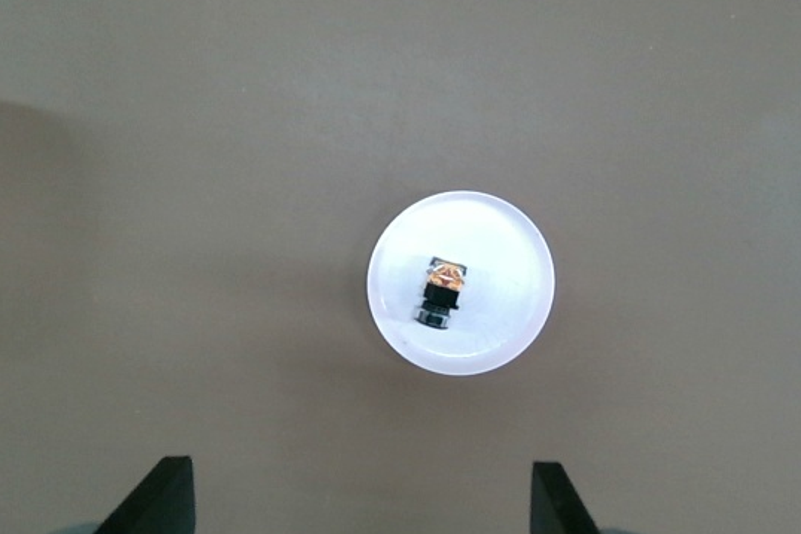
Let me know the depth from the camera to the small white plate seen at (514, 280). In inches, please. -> around 23.0 inches
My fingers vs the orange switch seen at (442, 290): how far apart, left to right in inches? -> right 2.0 inches
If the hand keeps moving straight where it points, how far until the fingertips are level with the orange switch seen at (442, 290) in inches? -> around 15.5 inches
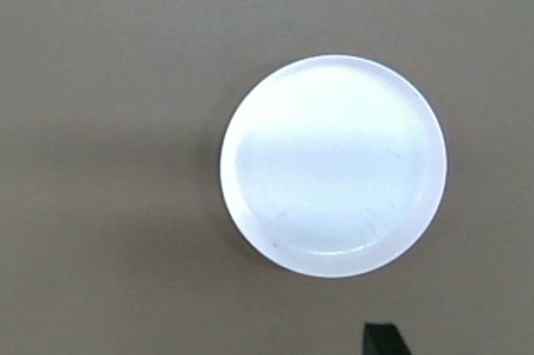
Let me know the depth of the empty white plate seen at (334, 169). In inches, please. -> around 21.4 inches
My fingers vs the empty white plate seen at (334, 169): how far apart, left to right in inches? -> right 4.3 inches
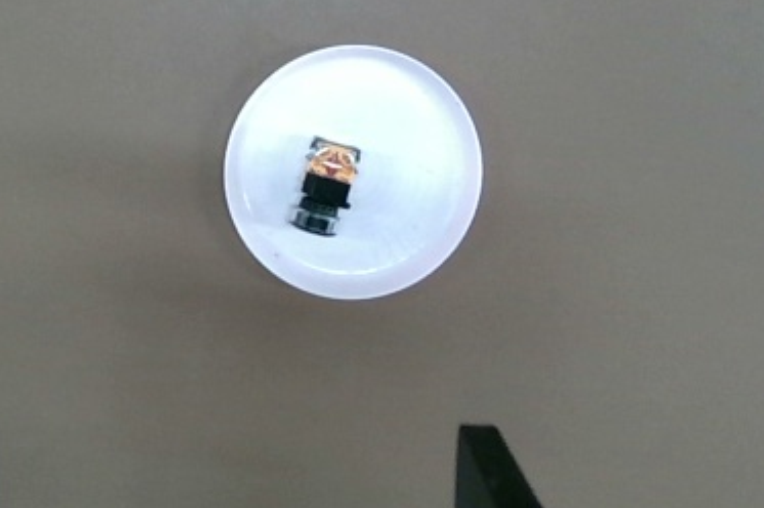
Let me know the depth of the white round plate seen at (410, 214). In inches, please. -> around 23.1 inches
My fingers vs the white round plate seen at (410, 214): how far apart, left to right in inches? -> right 4.3 inches
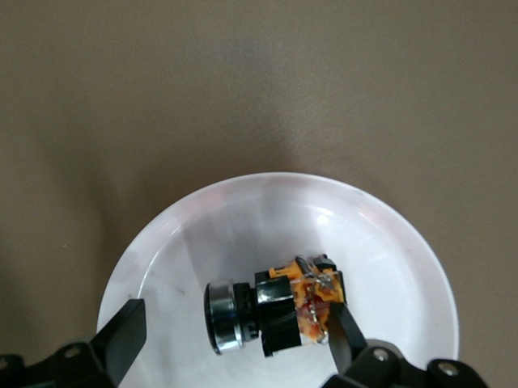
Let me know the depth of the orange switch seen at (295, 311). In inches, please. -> around 5.6 inches
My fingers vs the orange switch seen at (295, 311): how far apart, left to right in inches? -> right 1.0 inches
